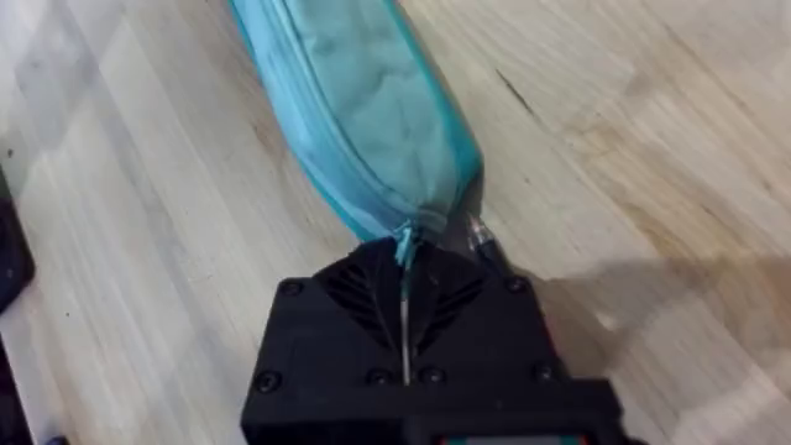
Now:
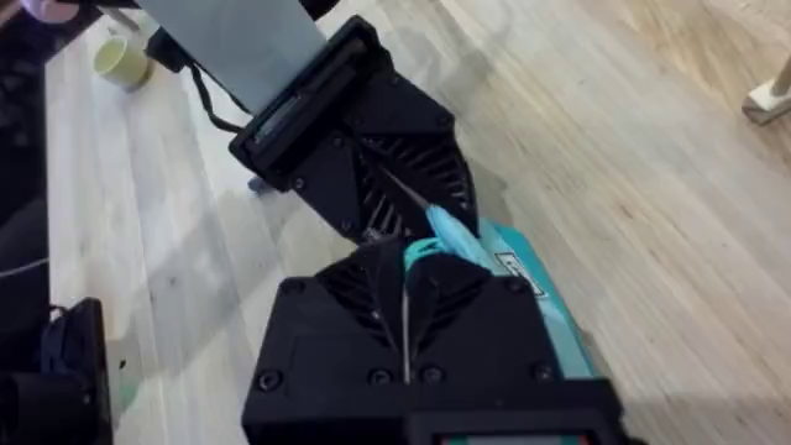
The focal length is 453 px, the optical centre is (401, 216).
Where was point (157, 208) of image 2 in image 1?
[6, 4]
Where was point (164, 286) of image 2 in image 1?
[29, 72]
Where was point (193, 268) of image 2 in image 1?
[50, 47]
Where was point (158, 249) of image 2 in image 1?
[16, 42]
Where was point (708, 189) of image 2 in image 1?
out of view
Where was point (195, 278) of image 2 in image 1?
[54, 55]
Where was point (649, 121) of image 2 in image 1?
out of view
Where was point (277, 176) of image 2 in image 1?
moved
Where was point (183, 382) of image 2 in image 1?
[63, 148]
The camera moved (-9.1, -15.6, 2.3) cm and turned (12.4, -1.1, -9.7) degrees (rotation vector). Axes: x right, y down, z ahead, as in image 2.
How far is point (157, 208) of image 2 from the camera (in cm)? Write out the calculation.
Same point in image 1: (6, 4)
Lens distortion: small
Corrected for the turn = (6, 4) rotated by (-12.4, 1.1, 9.7) degrees = (82, 61)
Shift in y = 61 − 208 = -147 px
Pixels from centre = 61 − 216 = -155 px
Depth = (focal length × move down − pixels from centre × move ahead) / shift = (453 × (-15.6) − (-155) × 2.3) / (-147) = (-7066.8 − (-356.5)) / (-147) = -6710.3 / (-147) = 45.6 cm
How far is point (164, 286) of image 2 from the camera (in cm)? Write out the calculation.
Same point in image 1: (29, 72)
Lens distortion: small
Corrected for the turn = (29, 72) rotated by (-12.4, 1.1, 9.7) degrees = (83, 121)
Shift in y = 121 − 286 = -165 px
Pixels from centre = 121 − 216 = -95 px
Depth = (focal length × move down − pixels from centre × move ahead) / shift = (453 × (-15.6) − (-95) × 2.3) / (-165) = (-7066.8 − (-218.5)) / (-165) = -6848.3 / (-165) = 41.5 cm
